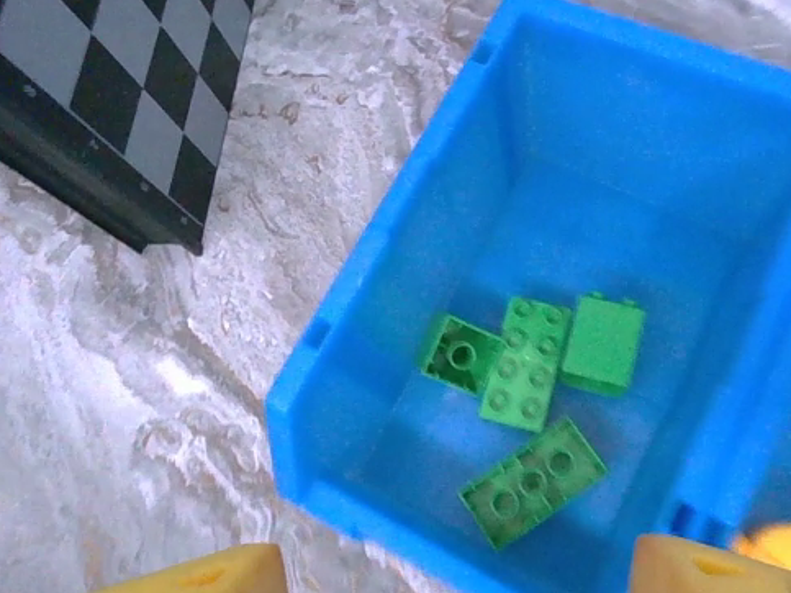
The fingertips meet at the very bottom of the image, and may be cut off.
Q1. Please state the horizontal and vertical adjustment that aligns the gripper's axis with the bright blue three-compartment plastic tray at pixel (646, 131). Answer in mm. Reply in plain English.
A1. Move 93 mm right and 27 mm up.

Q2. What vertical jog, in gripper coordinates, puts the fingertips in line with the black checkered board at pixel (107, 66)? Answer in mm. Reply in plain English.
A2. Move the gripper 56 mm up.

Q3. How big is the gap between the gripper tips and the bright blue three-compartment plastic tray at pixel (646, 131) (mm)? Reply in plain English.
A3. I'd put it at 266 mm.

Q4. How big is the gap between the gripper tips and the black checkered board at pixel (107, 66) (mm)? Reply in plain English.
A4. I'd put it at 306 mm.

